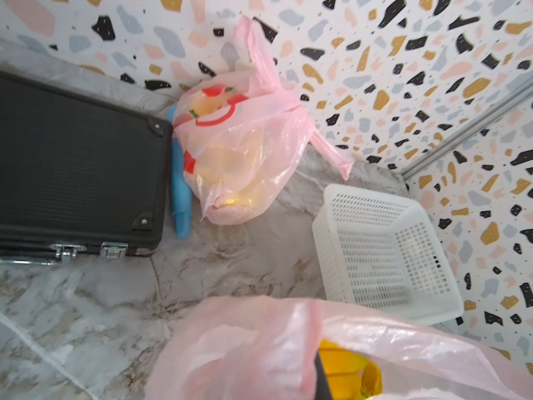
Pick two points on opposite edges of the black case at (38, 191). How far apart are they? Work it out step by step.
Real size ≈ 21.8 cm
Edge pixels: (36, 263), (42, 84)
Size in the image = √((42 - 36)² + (263 - 84)²) = 179 px
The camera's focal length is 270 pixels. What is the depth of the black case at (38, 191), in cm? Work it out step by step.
Distance from the camera = focal length · real size / size in the image = 270 · 21.8 / 179 = 32.9 cm
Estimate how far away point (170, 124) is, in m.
0.450
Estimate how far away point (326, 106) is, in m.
0.675
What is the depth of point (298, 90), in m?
0.620
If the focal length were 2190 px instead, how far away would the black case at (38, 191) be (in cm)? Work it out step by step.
Distance from the camera = focal length · real size / size in the image = 2190 · 21.8 / 179 = 266.7 cm
